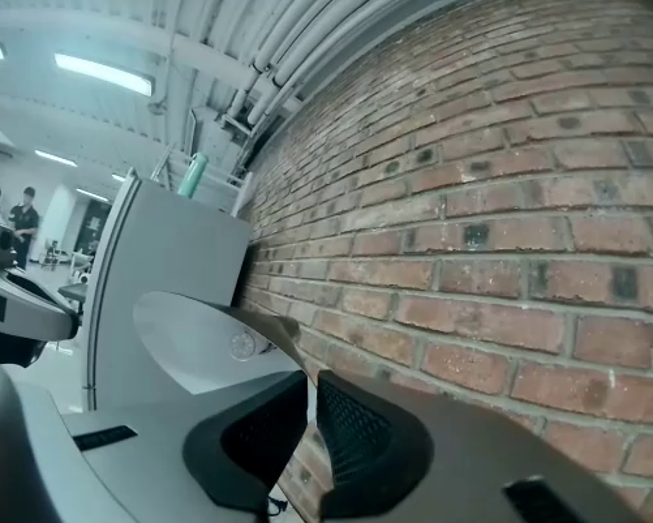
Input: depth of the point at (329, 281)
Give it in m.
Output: 0.445
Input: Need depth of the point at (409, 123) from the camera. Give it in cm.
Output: 40.0
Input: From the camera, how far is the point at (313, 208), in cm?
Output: 60.7
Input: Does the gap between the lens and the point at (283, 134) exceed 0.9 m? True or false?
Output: true
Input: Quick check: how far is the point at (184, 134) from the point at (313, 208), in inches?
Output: 96.3
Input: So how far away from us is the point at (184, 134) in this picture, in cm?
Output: 181.9
